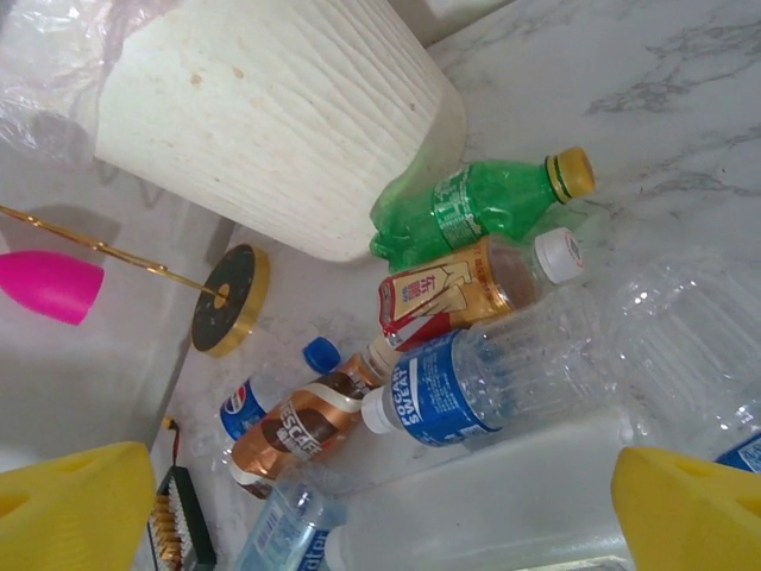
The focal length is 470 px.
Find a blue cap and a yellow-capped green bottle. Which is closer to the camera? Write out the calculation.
Blue cap: at (321, 353), depth: about 40.2 cm
Yellow-capped green bottle: at (495, 196), depth: about 29.8 cm
Depths: 29.8 < 40.2
Answer: yellow-capped green bottle
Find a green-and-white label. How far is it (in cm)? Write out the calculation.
Location: (460, 228)
Edge pixels: (434, 214), (470, 206)
Size in pixels = sqrt((470 - 434)^2 + (214 - 206)^2) = 37 px
True size: about 2.6 cm
Distance from the camera = focal length * true size / size in pixels = 470 * 2.6 / 37 = 33.0 cm
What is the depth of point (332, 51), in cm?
30.7
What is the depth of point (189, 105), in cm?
28.4
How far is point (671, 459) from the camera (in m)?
0.083
